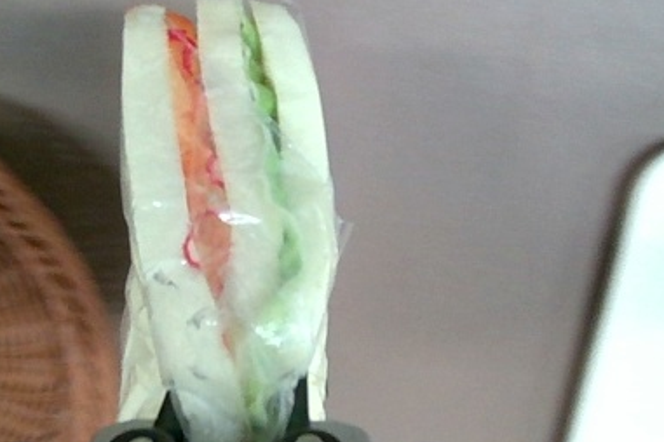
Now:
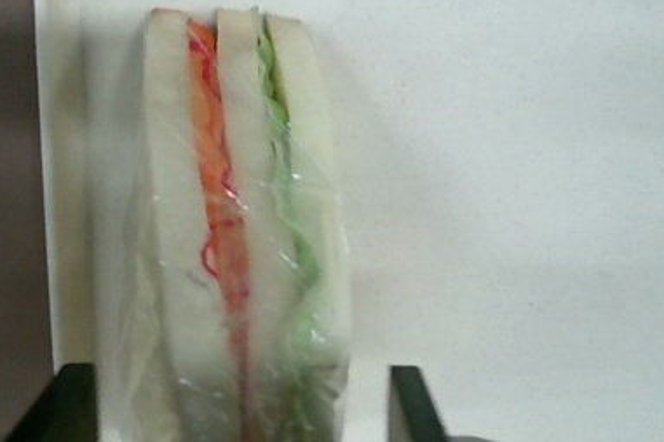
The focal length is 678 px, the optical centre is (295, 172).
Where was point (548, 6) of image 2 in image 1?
out of view
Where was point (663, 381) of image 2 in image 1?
out of view
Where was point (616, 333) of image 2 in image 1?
out of view
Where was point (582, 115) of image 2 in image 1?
out of view
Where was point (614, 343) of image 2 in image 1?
out of view
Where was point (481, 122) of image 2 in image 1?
out of view
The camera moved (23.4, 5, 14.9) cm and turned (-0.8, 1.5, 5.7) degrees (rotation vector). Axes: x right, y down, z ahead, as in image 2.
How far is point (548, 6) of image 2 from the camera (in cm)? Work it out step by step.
Same point in image 1: out of view, so can't triangulate
Estimated depth ~ 21.5 cm
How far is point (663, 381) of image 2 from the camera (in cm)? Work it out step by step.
Same point in image 1: out of view, so can't triangulate
Estimated depth ~ 25.3 cm
